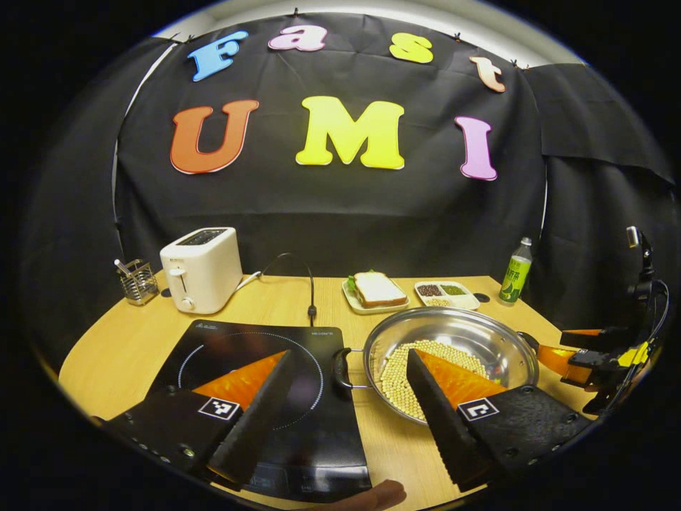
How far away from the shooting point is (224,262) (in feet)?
1.625

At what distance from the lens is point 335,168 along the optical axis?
0.666 metres

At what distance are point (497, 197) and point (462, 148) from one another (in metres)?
0.272

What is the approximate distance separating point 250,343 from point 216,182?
1.957 feet

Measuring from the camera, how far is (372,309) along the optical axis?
49.1cm

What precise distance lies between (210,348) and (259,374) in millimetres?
254

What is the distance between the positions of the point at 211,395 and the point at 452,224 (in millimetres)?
856

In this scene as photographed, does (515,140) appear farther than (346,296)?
Yes

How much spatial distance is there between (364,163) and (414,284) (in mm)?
466

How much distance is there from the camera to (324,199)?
69.7cm

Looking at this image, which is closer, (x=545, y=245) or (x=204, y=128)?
(x=204, y=128)

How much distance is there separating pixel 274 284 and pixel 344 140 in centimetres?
55.1

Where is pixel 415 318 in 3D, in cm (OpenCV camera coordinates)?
(12.6, 12.2, 35.7)

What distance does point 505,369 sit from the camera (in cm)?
24.9

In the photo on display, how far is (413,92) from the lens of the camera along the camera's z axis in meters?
0.579

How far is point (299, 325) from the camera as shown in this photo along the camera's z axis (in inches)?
17.43

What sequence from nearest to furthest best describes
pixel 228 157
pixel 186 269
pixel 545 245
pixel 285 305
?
pixel 186 269 → pixel 285 305 → pixel 228 157 → pixel 545 245

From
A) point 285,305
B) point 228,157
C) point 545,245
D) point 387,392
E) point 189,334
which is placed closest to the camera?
point 387,392

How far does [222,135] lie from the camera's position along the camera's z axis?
1.914 feet

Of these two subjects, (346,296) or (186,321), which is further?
(346,296)

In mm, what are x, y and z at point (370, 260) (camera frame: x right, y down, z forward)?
(104, 21, 776)

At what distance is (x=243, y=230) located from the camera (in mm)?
701

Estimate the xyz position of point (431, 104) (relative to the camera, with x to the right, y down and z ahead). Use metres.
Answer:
(0.315, -0.627, 0.600)
